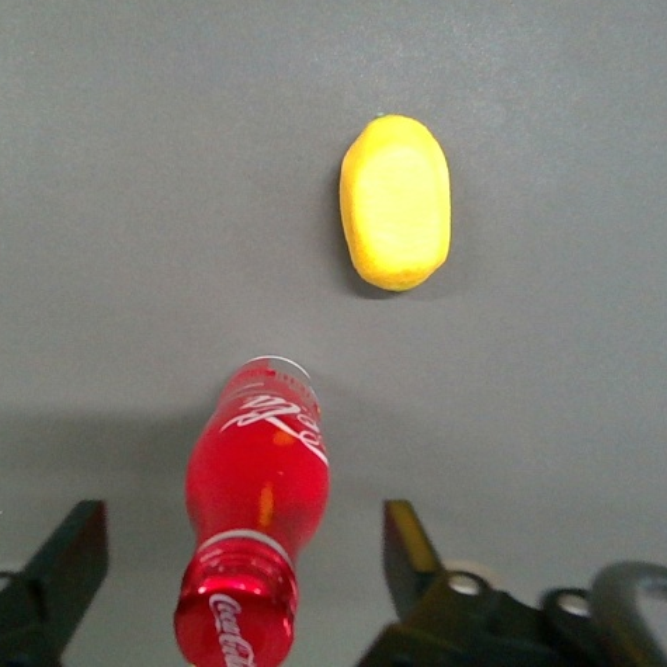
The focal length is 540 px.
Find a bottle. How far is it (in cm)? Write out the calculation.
Location: (257, 469)
Edge pixels: (186, 507), (321, 519)
Size in pixels = √((321 − 186)² + (519 − 507)²) = 136 px
Real size ≈ 4.3 cm
Depth = focal length × real size ÷ size in pixels = 540 × 4.3 ÷ 136 = 17.1 cm
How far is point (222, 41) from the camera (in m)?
0.273
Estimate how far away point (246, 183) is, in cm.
28.3
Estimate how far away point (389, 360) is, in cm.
29.6
